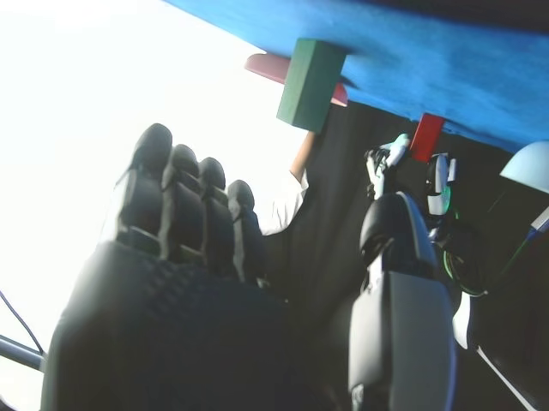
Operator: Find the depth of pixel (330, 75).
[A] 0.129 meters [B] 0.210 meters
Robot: B
